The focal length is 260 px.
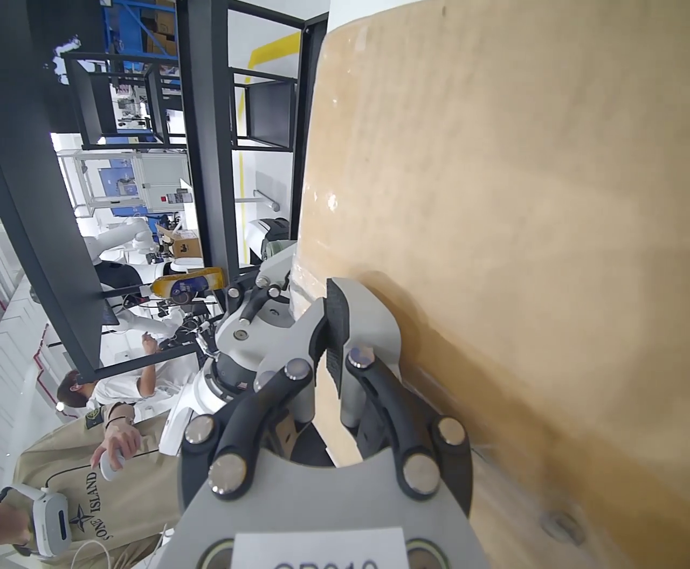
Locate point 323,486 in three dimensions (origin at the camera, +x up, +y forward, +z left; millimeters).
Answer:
(-45, 55, 4)

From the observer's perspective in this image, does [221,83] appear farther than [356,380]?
Yes

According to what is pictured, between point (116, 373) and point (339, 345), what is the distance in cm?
69.0

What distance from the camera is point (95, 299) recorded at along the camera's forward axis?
25.24 inches

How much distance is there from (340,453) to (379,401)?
5.10 inches

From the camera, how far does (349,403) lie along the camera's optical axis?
88 mm

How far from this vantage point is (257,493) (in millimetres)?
53

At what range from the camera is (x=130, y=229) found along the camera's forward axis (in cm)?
130.7

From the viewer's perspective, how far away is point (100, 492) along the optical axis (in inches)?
26.05

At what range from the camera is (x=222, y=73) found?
38.1 cm

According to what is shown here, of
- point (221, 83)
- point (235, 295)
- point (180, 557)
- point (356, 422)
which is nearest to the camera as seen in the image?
point (180, 557)

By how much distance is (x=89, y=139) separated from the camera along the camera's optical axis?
3.102 ft

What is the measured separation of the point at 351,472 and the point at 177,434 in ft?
0.89

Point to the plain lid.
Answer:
(512, 216)

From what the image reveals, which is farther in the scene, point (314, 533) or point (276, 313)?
point (276, 313)

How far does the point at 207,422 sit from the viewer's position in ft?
0.23

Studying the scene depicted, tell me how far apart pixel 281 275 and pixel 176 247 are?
1.63 m

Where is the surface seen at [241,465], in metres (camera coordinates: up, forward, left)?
(-0.041, 0.055, 0.021)
